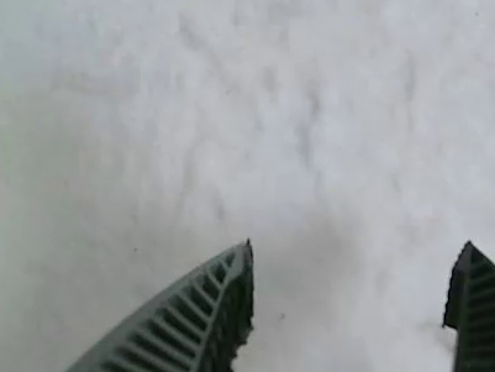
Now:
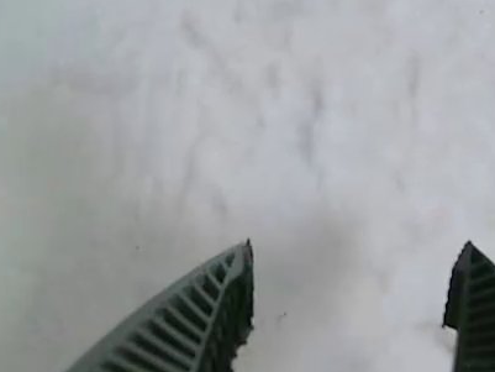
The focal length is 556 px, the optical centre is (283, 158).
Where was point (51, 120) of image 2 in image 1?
[48, 123]
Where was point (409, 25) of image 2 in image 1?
[405, 27]
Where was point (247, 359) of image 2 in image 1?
[247, 359]
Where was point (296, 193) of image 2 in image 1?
[294, 195]
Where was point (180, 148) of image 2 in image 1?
[178, 151]
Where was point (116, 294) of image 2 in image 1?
[115, 297]
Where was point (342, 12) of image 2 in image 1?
[339, 15]
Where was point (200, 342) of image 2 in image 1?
on the gripper
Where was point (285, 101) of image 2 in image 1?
[283, 104]
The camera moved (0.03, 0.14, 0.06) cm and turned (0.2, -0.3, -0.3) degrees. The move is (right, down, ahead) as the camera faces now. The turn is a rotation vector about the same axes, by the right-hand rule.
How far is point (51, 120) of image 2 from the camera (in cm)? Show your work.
Same point in image 1: (48, 123)
Lens distortion: small
Corrected for the turn = (48, 123) rotated by (-0.2, 0.3, 0.3) degrees = (52, 124)
Shift in y = 124 - 120 = 4 px, too small to triangulate
Estimated depth: about 20.3 cm
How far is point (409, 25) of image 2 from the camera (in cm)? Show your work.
Same point in image 1: (405, 27)
Lens distortion: small
Corrected for the turn = (405, 27) rotated by (-0.2, 0.3, 0.3) degrees = (409, 30)
Shift in y = 30 - 25 = 5 px, too small to triangulate
Estimated depth: about 18.1 cm
